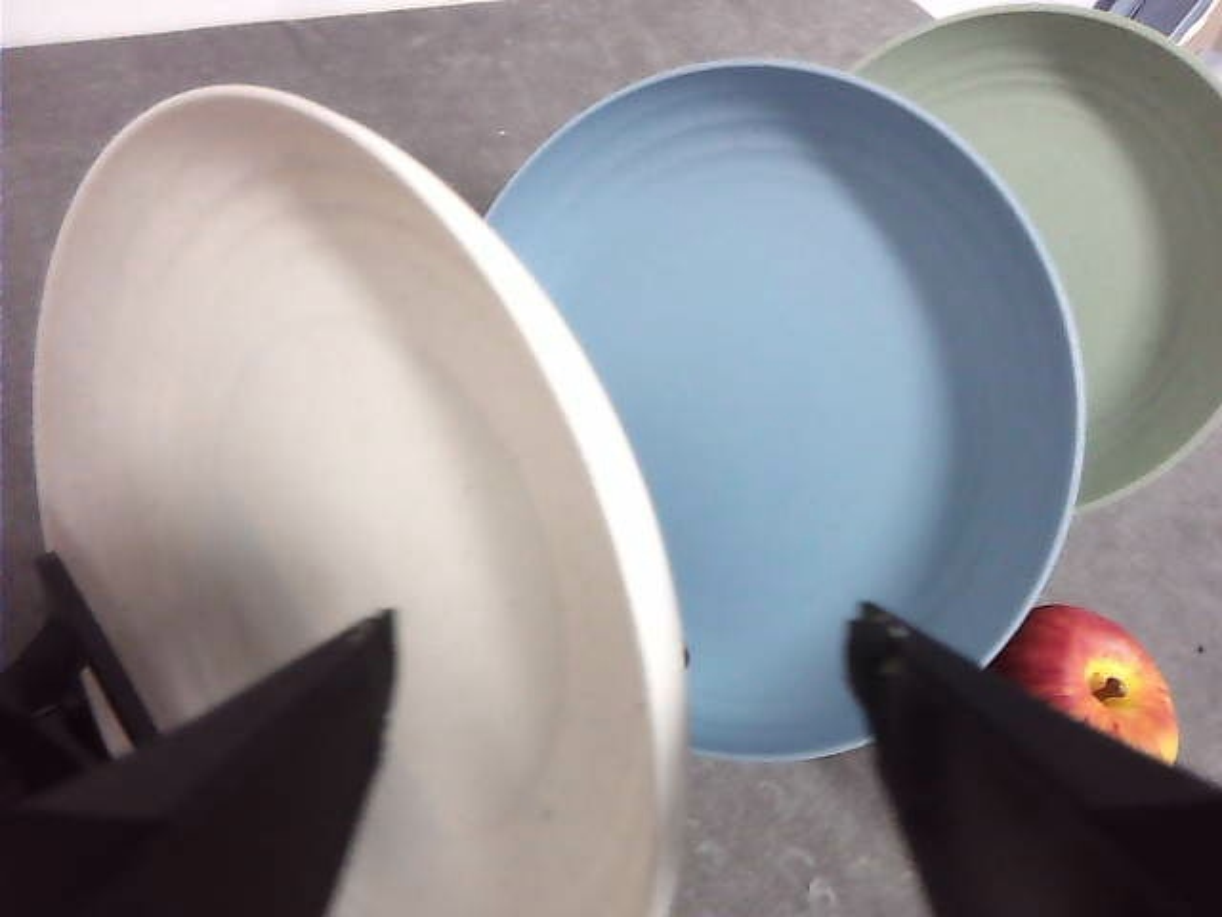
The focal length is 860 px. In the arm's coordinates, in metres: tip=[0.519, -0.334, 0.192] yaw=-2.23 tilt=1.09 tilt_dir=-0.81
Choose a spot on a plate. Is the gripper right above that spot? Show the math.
Plate: pixel (319, 411)
Spot straight below the gripper: (615, 650)
Offset right in the image ≈ -0.060 m
Offset up in the image ≈ 0.069 m
Image right, in the arm's axes = (cos(yaw), sin(yaw)) = (cos(-2.23), sin(-2.23)) = (-0.612, -0.790)
Image up, in the arm's axes = (-sin(yaw), cos(yaw)) = (0.790, -0.612)
Move = offset right * image right + offset up * image up = -0.060 * (-0.612, -0.790) + 0.069 * (0.790, -0.612) = (0.091, 0.005) m
Target = tip + move = (0.519, -0.334) + (0.091, 0.005) = (0.610, -0.329) m
Length of the move = sqrt(0.091^2 + 0.005^2) = 0.091 m
Lined up (within 0.02 m)? 0.091 >= 0.02, so no
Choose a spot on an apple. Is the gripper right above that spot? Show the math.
Apple: pixel (1072, 658)
Spot straight below the gripper: (615, 650)
Offset right in the image ≈ 0.192 m
Offset up in the image ≈ 0.078 m
Image right, in the arm's axes = (cos(yaw), sin(yaw)) = (cos(-2.23), sin(-2.23)) = (-0.612, -0.790)
Image up, in the arm's axes = (-sin(yaw), cos(yaw)) = (0.790, -0.612)
Move = offset right * image right + offset up * image up = 0.192 * (-0.612, -0.790) + 0.078 * (0.790, -0.612) = (-0.056, -0.199) m
Target = tip + move = (0.519, -0.334) + (-0.056, -0.199) = (0.463, -0.533) m
Length of the move = sqrt((-0.056)^2 + (-0.199)^2) = 0.207 m
Lined up (within 0.02 m)? 0.207 >= 0.02, so no
